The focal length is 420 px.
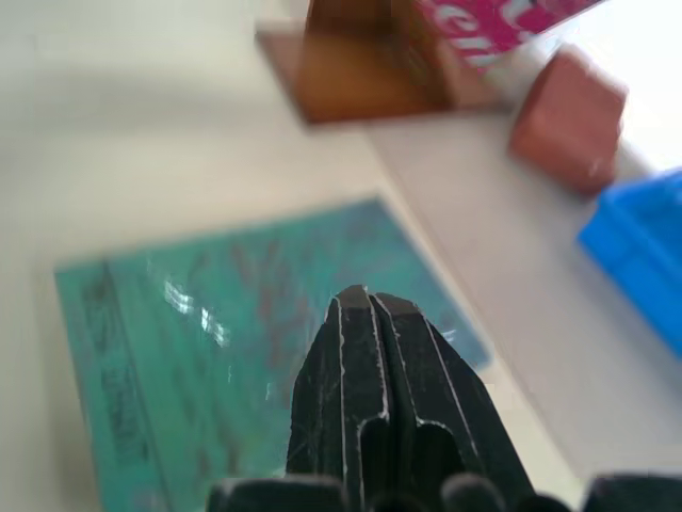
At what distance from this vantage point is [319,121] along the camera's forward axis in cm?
37.6

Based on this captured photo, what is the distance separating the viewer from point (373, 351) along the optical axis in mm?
69

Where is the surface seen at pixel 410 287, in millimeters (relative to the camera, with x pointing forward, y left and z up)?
(302, -54, -23)

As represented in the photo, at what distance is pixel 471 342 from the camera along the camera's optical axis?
30.4 cm

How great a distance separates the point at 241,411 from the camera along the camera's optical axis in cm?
21.2

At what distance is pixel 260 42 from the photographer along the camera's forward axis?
417 millimetres

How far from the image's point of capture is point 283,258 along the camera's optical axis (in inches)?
10.70

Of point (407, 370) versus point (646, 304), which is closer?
point (407, 370)

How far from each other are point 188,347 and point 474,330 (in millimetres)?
205

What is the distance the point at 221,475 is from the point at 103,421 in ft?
0.199

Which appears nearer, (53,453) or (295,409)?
(295,409)

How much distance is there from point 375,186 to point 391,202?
2.0 cm

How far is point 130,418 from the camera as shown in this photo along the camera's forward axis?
199 millimetres

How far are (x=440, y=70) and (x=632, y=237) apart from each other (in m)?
0.241

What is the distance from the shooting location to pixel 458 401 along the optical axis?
2.43 inches

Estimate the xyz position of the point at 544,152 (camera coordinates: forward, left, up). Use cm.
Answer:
(42.8, -21.4, 10.6)
